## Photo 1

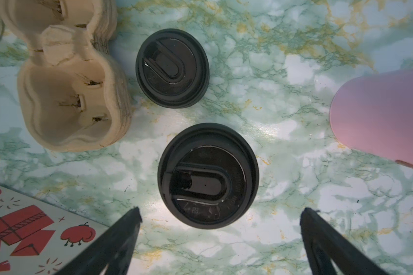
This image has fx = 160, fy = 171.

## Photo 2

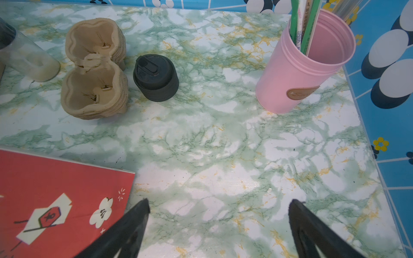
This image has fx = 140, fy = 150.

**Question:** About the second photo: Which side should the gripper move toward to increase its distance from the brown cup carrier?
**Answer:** Right

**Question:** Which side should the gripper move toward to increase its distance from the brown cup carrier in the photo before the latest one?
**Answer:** Right

